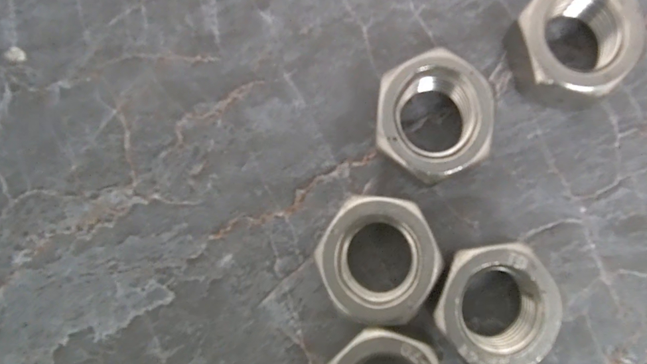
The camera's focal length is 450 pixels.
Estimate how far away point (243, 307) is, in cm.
10.1
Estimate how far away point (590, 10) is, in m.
0.092
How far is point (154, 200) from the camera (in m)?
0.102
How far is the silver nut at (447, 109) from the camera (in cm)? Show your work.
Real span: about 2.5 cm
Edge pixels: (377, 143), (491, 88)
Apparent span = sqrt((491 - 377)^2 + (143 - 88)^2) = 127 px
Depth = focal length * real span / apparent span = 450 * 2.5 / 127 = 8.9 cm
